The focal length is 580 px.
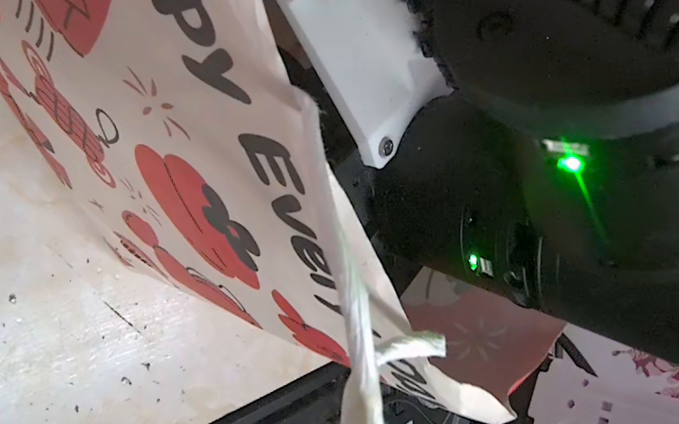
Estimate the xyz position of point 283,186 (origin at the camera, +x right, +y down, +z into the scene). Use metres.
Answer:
(-0.012, -0.006, 0.130)

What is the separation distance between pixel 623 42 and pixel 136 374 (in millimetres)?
367

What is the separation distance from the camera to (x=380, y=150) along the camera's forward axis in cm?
18.4

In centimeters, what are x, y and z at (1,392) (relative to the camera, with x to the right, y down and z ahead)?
(-18.4, 8.9, 33.0)

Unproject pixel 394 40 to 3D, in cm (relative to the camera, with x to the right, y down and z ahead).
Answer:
(1.8, -5.2, 17.8)

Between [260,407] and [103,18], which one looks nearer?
[103,18]

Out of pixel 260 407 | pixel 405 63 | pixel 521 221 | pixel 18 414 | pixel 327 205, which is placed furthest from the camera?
pixel 260 407

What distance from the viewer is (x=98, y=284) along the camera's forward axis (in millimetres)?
359

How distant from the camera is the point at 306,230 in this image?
0.14 m

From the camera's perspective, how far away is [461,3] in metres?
0.10

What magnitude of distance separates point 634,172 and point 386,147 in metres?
0.10

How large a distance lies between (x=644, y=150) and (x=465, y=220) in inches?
3.33

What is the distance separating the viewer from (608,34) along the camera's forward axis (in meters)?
0.09

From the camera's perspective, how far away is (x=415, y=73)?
186mm

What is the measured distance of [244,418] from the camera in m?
0.45

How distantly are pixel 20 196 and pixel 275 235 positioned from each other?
0.23m

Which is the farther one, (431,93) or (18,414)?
(18,414)

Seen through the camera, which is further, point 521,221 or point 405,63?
point 405,63

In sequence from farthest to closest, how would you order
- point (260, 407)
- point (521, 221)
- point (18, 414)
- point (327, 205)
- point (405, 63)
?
1. point (260, 407)
2. point (18, 414)
3. point (405, 63)
4. point (521, 221)
5. point (327, 205)

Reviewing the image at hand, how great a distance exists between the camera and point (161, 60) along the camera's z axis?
130 millimetres

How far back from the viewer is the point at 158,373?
15.62 inches

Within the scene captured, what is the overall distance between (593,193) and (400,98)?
3.57 inches

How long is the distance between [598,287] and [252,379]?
34.4 centimetres
